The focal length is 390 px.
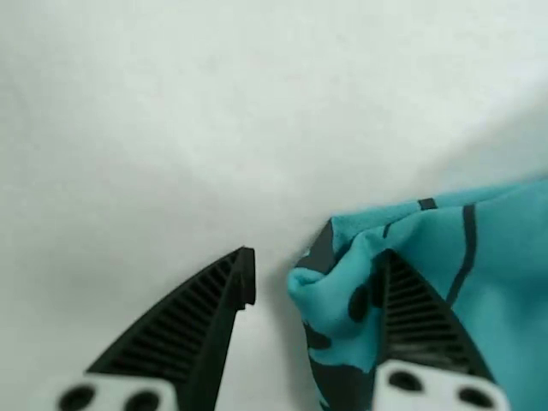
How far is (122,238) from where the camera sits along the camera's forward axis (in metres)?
0.126

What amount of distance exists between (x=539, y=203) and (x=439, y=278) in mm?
34

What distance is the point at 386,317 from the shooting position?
95 mm

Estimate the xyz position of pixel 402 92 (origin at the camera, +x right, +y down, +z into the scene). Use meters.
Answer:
(0.037, -0.033, 0.113)

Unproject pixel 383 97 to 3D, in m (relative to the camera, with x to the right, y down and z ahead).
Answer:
(0.032, -0.031, 0.113)

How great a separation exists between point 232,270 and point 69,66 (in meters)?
0.076

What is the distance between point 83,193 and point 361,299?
9.2cm

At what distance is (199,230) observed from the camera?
12.5cm

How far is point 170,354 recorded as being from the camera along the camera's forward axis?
0.286 feet

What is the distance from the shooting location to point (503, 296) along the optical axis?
115 millimetres

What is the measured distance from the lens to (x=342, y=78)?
0.112m

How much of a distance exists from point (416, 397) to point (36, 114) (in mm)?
124

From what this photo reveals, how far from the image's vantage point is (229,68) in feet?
0.367

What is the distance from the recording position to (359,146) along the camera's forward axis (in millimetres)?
117
